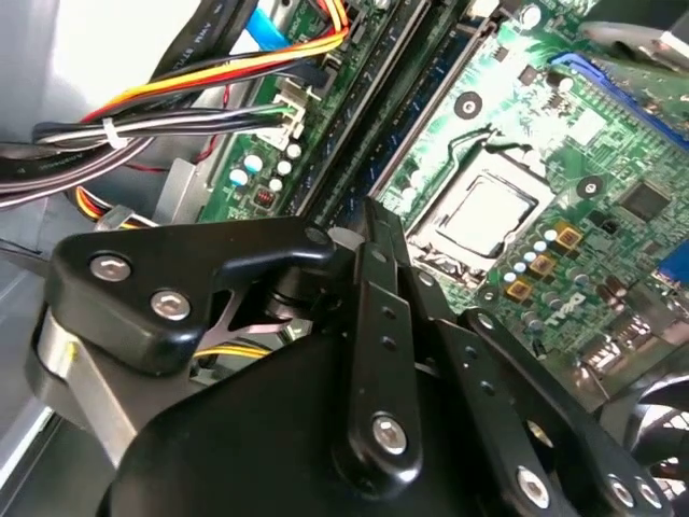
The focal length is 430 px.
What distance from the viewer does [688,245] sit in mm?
218

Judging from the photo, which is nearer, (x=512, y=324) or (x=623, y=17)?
(x=623, y=17)

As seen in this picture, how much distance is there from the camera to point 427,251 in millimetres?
216

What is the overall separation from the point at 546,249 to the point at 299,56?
0.158 m

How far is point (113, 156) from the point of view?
0.457 feet

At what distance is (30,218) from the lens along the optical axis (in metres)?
0.151

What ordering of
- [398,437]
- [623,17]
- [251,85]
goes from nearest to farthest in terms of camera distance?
1. [398,437]
2. [623,17]
3. [251,85]

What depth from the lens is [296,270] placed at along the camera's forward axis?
0.110 m

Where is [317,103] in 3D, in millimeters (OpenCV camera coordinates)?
(-11, -63, 177)

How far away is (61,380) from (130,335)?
22 mm

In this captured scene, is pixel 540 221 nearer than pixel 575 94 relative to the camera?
No

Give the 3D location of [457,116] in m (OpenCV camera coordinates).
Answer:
(0.049, -0.059, 0.183)

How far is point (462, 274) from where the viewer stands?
22.4 cm

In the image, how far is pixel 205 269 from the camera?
0.281 ft

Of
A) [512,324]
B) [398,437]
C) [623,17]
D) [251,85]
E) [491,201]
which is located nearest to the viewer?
[398,437]

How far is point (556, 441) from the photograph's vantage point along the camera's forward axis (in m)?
0.097

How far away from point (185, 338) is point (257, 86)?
0.438 feet

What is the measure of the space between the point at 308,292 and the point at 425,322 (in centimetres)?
3.1

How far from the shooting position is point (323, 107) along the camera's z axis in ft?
0.585

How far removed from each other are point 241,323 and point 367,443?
2.17 inches

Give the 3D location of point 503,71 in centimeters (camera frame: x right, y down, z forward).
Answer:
(6.6, -7.5, 17.3)

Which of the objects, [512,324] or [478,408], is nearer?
[478,408]
